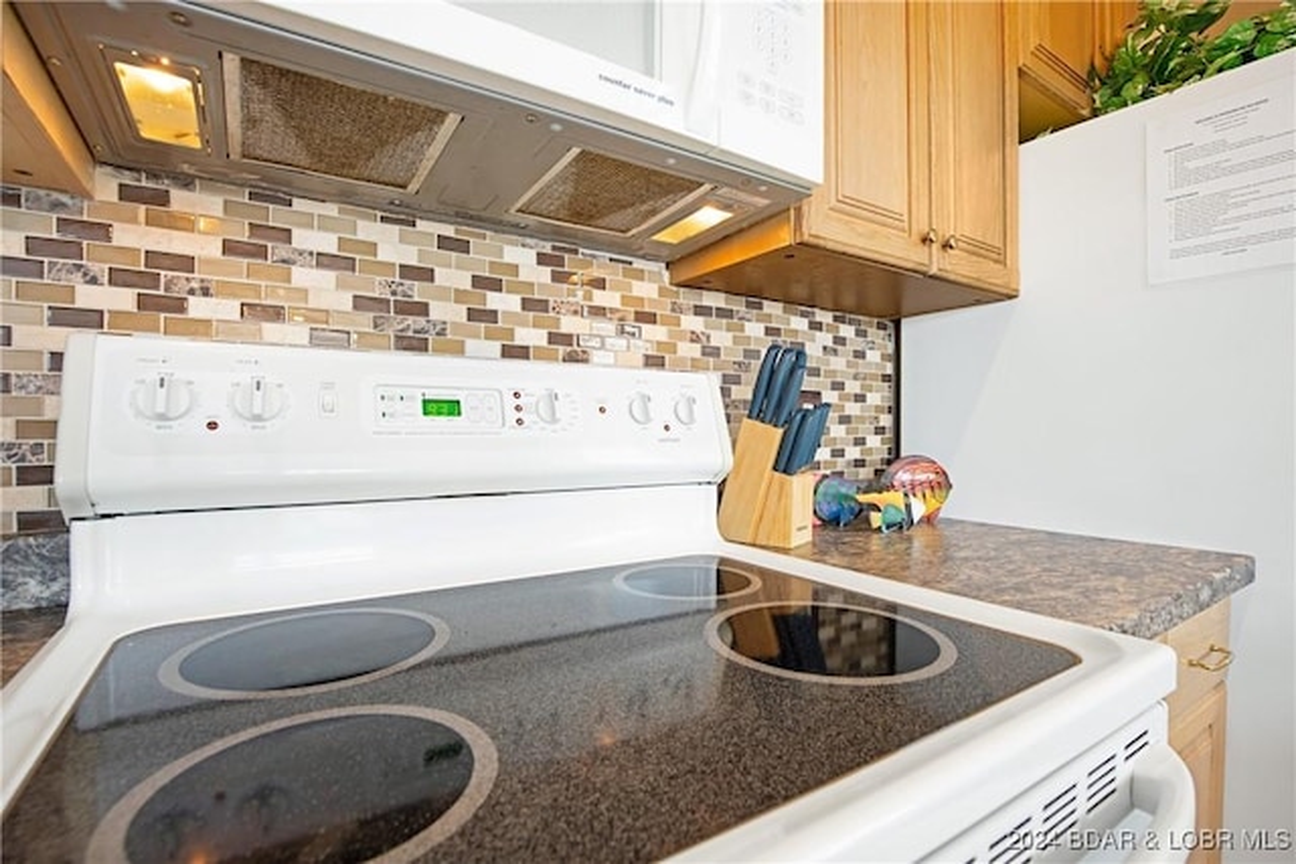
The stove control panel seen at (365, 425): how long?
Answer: 63.5 cm.
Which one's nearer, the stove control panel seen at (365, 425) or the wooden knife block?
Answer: The stove control panel.
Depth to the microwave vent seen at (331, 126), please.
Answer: 71.5 cm.
